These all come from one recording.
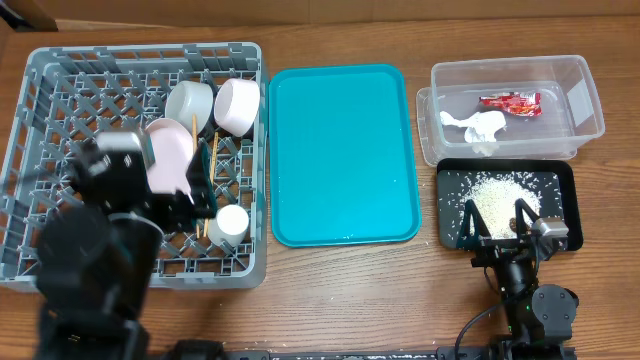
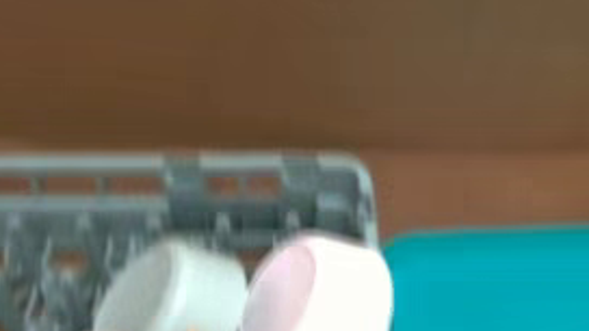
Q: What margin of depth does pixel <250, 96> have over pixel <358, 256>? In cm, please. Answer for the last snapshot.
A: 23 cm
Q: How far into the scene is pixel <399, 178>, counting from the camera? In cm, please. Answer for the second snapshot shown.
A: 70 cm
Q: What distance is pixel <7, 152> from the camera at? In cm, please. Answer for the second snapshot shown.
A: 75 cm
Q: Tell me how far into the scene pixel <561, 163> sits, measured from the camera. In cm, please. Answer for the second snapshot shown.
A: 72 cm
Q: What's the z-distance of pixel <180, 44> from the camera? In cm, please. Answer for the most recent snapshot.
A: 66 cm
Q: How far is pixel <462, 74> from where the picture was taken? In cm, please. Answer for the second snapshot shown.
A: 67 cm
